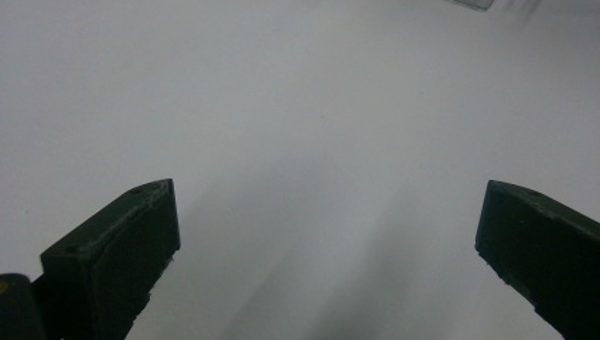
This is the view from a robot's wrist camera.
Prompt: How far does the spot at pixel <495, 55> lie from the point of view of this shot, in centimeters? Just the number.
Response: 24.6

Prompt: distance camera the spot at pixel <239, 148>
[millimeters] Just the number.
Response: 184

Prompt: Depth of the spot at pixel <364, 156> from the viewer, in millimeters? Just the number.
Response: 183

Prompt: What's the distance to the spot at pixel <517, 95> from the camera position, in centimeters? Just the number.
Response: 21.8

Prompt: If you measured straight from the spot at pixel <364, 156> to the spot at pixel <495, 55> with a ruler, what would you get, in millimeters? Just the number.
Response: 159

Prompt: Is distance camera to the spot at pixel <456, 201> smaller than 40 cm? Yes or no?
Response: yes

